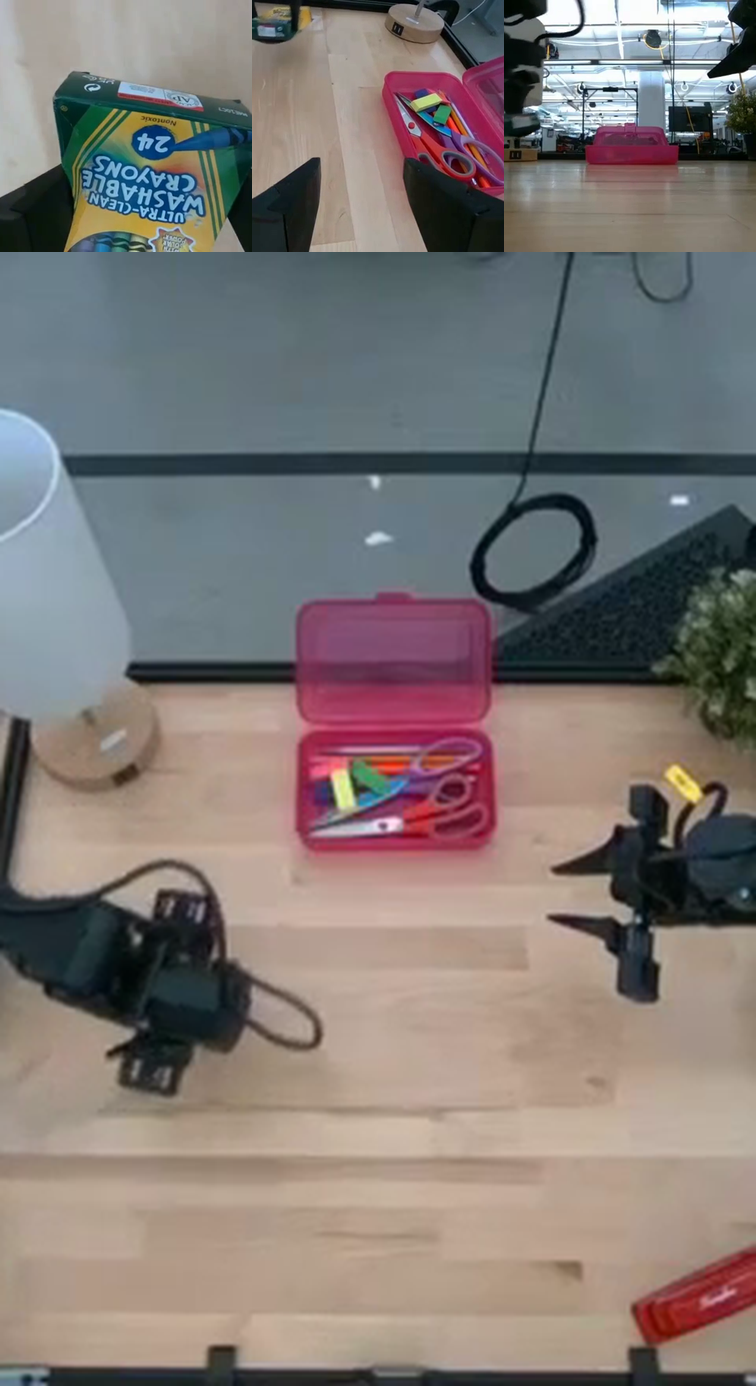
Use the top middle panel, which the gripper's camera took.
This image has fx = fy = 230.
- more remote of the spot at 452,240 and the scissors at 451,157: The scissors at 451,157.
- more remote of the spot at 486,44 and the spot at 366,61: The spot at 486,44.
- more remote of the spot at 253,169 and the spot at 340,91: The spot at 340,91.
